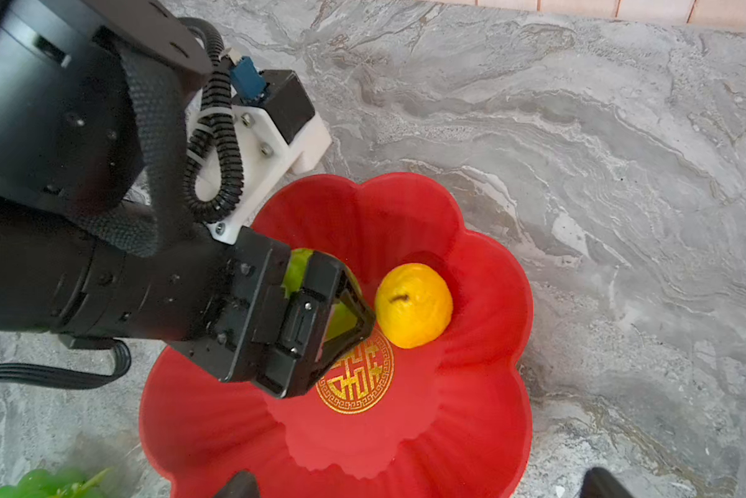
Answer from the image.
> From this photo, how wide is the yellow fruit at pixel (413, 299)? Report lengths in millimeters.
~50 mm
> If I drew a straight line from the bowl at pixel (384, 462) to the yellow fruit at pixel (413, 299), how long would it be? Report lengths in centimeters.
~10.2 cm
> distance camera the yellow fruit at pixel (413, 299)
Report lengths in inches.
~10.2 in
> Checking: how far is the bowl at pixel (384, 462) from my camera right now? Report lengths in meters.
~0.270 m
